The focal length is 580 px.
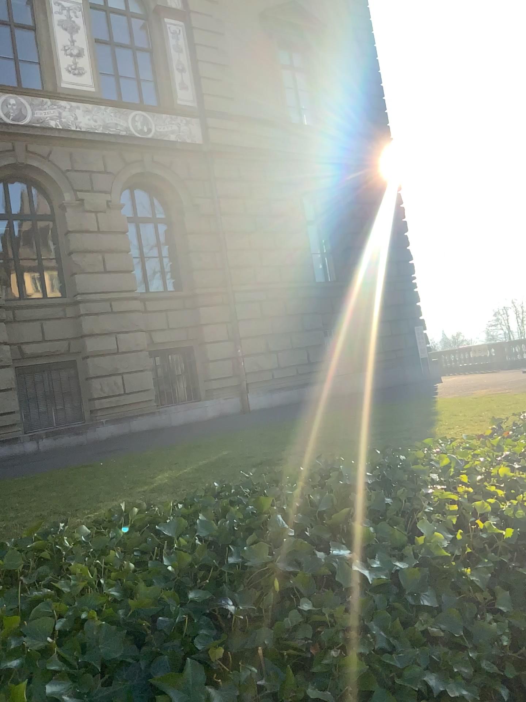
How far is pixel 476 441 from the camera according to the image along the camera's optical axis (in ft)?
6.04

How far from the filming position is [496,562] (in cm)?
116

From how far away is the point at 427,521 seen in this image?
1266 millimetres

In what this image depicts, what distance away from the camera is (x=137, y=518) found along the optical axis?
57.7 inches

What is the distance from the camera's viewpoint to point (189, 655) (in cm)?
88

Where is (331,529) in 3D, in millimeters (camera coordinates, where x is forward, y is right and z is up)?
(1247, 149, -397)

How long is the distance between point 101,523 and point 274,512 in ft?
1.44

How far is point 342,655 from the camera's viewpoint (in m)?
0.89

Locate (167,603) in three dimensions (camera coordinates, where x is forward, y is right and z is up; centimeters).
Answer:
(98, -16, -44)

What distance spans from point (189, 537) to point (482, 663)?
57 centimetres

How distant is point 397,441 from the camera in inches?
74.3

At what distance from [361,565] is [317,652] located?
225 mm

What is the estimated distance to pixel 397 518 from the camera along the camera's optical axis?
1.27 m

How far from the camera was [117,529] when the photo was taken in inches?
52.4

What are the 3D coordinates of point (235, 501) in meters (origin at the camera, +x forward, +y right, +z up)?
(1.42, -0.06, -0.39)

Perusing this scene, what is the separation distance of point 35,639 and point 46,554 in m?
0.42
